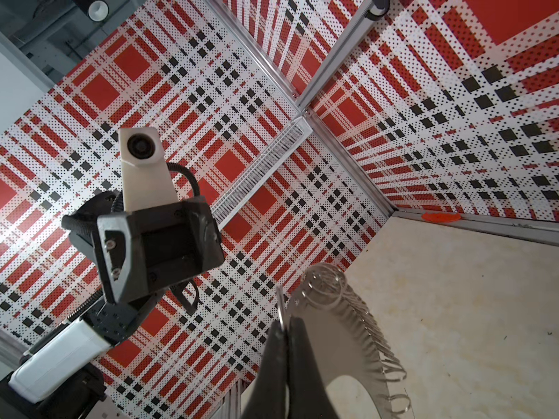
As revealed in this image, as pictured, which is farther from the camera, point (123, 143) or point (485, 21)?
point (485, 21)

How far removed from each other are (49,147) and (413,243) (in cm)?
100.8

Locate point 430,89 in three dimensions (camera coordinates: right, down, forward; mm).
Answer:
(265, -197, 399)

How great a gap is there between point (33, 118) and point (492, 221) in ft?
3.79

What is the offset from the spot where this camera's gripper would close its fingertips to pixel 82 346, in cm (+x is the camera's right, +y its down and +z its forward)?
(-24.6, 11.0, 20.7)

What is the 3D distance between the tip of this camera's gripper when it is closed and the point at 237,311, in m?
0.74

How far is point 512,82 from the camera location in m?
0.30

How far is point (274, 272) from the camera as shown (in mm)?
790

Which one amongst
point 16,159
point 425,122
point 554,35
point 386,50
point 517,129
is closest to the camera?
point 554,35

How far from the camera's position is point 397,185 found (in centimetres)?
70.5

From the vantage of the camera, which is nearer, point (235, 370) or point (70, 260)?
point (70, 260)

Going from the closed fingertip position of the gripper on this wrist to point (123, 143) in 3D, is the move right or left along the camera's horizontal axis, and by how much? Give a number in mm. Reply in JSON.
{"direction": "left", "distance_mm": 140}

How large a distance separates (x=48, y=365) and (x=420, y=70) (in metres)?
0.68

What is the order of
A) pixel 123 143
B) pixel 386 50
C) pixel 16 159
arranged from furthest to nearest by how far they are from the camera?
pixel 16 159
pixel 386 50
pixel 123 143

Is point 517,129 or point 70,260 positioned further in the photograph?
point 70,260

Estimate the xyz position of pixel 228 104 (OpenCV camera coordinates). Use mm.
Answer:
(-157, -305, 731)

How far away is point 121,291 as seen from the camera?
18.4 cm

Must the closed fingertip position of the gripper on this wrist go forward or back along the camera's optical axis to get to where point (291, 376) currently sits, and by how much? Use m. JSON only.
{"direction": "back", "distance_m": 0.028}

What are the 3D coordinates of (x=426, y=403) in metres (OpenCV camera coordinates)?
(0.223, 0.276, 0.354)

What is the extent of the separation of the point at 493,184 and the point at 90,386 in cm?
76.1

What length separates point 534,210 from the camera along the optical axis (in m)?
0.43

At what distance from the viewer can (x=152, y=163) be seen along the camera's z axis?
22.7cm

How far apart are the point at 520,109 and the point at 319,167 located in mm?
512

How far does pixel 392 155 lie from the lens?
619 millimetres

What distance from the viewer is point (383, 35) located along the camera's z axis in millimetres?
385

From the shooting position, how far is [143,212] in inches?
8.39

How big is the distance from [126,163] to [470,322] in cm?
52.6
